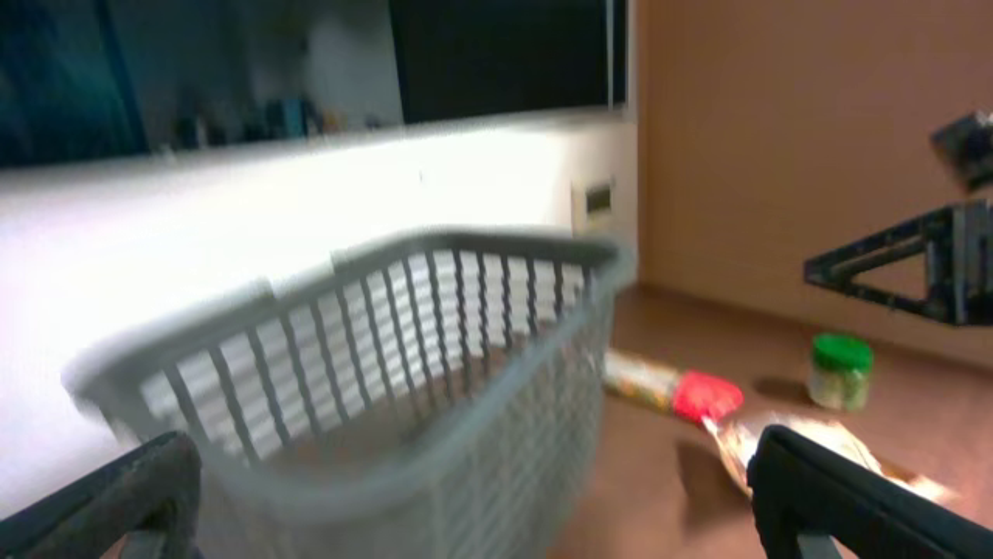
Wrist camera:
The span of the container near (843, 354) along its longest direction is 10 centimeters.
